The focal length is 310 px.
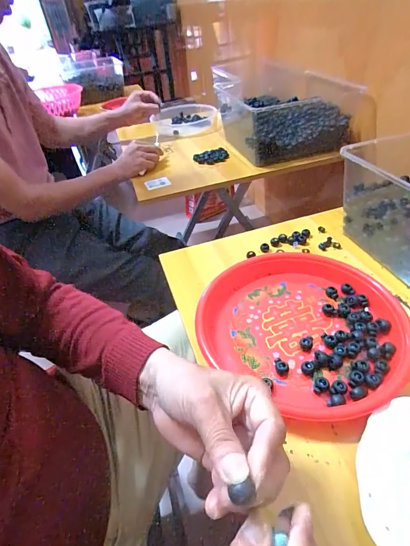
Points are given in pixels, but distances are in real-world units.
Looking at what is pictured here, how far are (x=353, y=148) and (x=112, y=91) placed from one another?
1.328 metres

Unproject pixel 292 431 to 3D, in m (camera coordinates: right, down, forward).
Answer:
(0.089, 0.161, 0.320)

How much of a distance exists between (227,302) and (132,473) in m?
0.244

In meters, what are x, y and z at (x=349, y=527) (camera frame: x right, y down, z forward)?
(0.120, 0.212, 0.261)

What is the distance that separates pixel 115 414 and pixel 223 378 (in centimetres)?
19.8

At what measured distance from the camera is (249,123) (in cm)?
93.7

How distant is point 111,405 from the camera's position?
380 millimetres

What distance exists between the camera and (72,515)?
1.068ft

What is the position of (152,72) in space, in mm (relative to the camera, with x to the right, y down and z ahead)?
(-355, -1352, 2121)

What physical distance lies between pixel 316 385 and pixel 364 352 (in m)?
0.075

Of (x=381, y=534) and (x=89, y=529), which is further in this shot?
(x=89, y=529)

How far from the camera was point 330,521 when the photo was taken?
26.6 cm

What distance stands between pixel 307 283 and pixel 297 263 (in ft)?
0.113

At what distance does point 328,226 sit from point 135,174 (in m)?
0.496

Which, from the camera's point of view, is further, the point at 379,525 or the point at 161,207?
the point at 161,207

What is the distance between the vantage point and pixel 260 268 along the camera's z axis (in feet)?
1.593

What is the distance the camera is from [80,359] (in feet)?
1.072

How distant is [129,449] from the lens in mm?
376

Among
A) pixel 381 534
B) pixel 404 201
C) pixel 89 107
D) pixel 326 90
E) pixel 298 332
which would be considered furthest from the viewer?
pixel 89 107

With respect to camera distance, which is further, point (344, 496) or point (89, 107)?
point (89, 107)

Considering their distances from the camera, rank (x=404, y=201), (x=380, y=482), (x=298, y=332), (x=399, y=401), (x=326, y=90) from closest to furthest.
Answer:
(x=380, y=482)
(x=399, y=401)
(x=298, y=332)
(x=404, y=201)
(x=326, y=90)

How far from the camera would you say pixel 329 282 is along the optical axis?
46.5 centimetres

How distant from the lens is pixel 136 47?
2104mm
